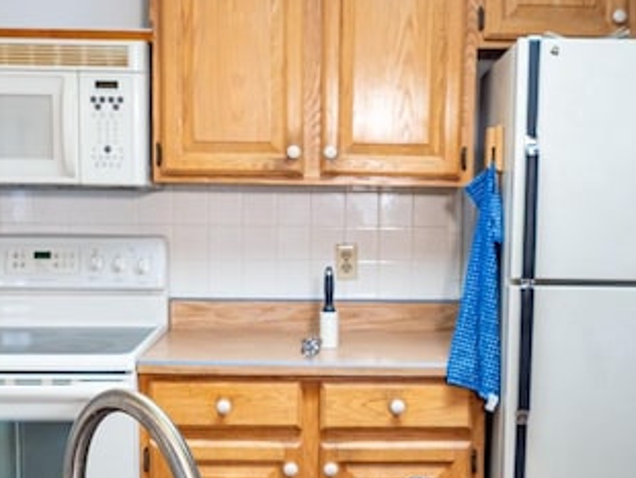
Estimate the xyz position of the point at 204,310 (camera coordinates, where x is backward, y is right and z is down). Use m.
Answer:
(-2.90, -0.36, 0.23)

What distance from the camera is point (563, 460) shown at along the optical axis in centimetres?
219

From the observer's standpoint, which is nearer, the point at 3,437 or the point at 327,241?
the point at 3,437

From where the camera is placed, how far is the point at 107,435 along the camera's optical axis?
230cm

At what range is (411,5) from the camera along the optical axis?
8.39 ft

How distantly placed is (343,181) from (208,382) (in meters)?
0.70

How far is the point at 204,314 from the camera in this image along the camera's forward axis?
2.90m

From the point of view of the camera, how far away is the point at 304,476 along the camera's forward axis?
236 cm

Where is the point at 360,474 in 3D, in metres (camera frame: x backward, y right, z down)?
(-2.37, 0.11, 0.63)

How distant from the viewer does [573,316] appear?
217cm

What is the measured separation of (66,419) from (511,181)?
126 centimetres

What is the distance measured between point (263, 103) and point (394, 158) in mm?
401

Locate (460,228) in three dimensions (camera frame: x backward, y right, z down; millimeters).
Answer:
(-2907, 460, -31)

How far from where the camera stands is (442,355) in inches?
96.5

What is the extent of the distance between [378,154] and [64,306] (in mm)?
1100

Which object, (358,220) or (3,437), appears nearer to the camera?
(3,437)

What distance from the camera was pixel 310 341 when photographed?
8.41ft

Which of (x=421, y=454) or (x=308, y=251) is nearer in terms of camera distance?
(x=421, y=454)

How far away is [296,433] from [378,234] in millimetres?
804

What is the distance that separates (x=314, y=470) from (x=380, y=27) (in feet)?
4.04

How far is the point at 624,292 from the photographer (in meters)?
2.17
